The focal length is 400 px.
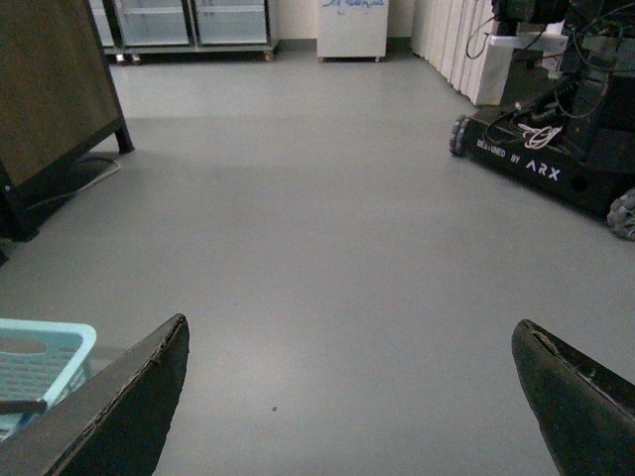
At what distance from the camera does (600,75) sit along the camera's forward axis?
0.89m

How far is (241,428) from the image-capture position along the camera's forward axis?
60.5cm

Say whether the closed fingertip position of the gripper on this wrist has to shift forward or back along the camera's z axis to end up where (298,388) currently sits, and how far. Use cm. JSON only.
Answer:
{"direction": "forward", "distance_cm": 56.0}

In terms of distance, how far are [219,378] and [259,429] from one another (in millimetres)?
121

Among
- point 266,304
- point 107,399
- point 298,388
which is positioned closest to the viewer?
point 107,399

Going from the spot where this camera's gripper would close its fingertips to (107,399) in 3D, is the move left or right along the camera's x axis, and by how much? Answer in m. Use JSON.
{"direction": "left", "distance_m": 0.045}

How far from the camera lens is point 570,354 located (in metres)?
0.08

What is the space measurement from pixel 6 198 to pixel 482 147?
4.510 feet

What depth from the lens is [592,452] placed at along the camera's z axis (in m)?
0.07

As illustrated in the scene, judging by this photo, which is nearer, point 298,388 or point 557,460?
point 557,460

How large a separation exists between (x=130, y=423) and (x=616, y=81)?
112.1cm

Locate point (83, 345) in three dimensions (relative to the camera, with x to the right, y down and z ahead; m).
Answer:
(-0.308, 0.136, 0.516)

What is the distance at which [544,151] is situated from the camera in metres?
1.10

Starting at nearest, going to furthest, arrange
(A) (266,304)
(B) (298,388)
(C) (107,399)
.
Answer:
1. (C) (107,399)
2. (B) (298,388)
3. (A) (266,304)

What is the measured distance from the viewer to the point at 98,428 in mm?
65

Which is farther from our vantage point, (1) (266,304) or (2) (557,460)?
(1) (266,304)

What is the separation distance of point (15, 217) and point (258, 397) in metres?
0.82

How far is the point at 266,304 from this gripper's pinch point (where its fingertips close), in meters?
0.74

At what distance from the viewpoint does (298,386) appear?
0.66m

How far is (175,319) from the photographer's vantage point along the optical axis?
0.09 m

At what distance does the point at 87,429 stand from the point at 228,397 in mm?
636

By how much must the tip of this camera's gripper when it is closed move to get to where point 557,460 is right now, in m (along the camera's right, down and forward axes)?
(0.044, 0.025, -0.016)

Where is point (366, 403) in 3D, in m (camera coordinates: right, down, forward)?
(0.079, 0.259, 0.636)

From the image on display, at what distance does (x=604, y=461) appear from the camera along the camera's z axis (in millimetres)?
72

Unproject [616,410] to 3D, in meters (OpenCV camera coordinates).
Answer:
(0.053, 0.030, 0.069)
